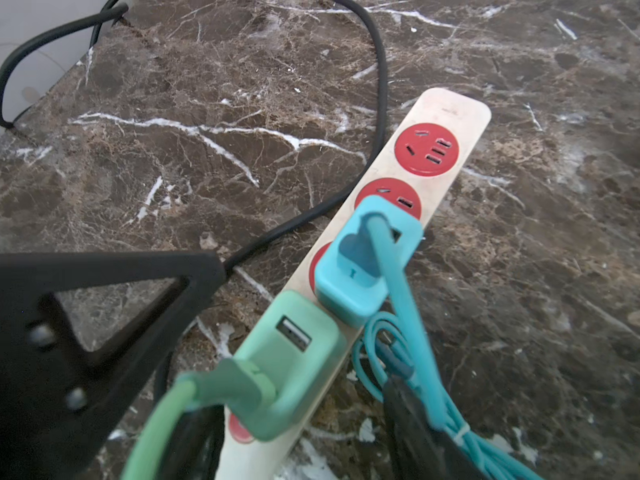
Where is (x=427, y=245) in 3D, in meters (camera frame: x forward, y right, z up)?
(0.176, 0.068, -0.003)

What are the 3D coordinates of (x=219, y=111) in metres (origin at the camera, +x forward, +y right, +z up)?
(0.244, -0.094, 0.112)

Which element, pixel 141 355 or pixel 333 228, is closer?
pixel 141 355

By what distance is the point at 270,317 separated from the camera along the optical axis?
4.48 inches

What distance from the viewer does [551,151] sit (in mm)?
192

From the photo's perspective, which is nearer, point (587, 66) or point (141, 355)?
point (141, 355)

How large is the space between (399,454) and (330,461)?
0.081 m

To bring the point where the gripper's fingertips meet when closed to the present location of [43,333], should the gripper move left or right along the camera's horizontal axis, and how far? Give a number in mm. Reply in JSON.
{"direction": "left", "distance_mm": 76}

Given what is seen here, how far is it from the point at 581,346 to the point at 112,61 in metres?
0.475

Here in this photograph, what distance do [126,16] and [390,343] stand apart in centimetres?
46.9

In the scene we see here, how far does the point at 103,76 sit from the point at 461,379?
0.425 metres

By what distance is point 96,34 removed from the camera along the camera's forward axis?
1.053 feet

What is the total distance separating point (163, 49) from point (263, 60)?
5.10 inches

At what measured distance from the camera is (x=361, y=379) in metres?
0.147

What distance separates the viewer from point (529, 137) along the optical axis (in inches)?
7.79

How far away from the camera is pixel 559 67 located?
0.218 meters

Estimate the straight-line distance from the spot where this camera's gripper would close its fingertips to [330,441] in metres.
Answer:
0.068

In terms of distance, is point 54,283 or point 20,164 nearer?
point 54,283

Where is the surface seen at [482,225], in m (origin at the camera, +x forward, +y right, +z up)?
(0.177, 0.103, 0.009)

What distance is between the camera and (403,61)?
0.240m

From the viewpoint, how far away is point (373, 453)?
139 mm

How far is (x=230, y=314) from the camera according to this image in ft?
0.566

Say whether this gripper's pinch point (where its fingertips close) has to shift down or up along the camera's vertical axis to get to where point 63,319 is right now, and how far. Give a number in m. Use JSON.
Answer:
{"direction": "up", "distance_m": 0.026}

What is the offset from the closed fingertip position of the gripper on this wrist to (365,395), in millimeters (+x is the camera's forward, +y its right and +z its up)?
(53, 29, -29)

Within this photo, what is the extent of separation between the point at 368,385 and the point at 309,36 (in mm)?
294

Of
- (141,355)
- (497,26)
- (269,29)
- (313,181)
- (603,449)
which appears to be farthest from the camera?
(269,29)

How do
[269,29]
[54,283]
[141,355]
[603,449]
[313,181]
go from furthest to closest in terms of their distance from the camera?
1. [269,29]
2. [313,181]
3. [603,449]
4. [141,355]
5. [54,283]
